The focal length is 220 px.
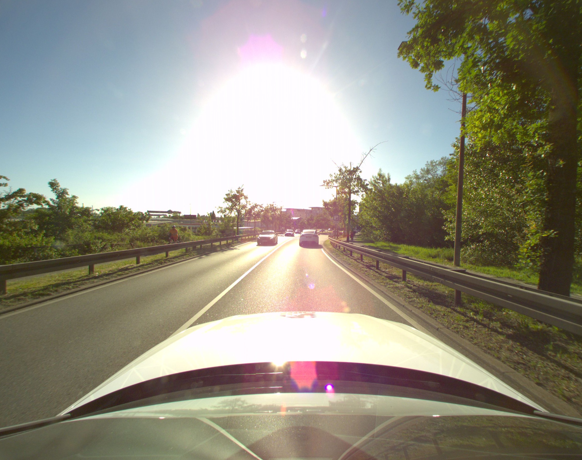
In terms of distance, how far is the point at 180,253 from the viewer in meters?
13.2

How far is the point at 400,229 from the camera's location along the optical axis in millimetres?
21719

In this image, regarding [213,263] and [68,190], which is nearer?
[213,263]

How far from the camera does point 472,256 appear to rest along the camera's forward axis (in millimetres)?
9952

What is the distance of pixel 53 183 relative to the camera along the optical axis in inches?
510

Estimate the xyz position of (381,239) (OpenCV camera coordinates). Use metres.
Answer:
(9.55, 0.96, 22.88)

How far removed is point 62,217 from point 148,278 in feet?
32.8

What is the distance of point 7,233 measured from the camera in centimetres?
853

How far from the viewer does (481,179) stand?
9328 mm

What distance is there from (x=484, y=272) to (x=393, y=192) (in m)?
17.1

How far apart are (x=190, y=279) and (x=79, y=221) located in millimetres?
10437

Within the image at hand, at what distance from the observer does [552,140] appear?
312 centimetres

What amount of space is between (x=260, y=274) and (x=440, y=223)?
1428 centimetres

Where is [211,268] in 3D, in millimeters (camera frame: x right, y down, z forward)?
(-3172, 1495, 8773)

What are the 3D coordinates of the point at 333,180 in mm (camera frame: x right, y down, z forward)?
(2839, -3222, 14364)

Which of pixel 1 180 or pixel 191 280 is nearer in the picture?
pixel 191 280

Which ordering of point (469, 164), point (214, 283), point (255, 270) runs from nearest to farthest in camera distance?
1. point (214, 283)
2. point (255, 270)
3. point (469, 164)

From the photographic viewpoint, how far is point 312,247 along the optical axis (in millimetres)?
19950

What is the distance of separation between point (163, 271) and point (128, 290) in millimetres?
2474

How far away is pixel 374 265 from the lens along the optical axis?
8663 mm

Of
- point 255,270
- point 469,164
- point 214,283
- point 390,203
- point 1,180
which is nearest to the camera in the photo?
point 214,283

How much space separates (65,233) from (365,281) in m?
14.9
